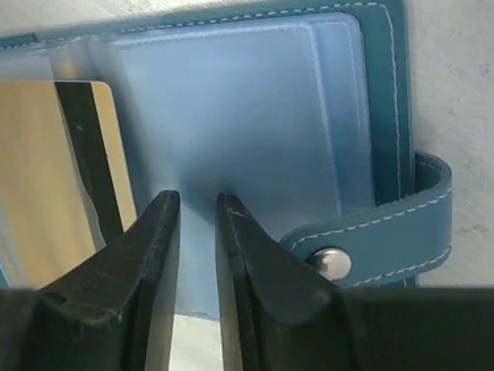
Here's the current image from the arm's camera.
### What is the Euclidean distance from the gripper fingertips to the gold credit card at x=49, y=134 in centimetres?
5.0 cm

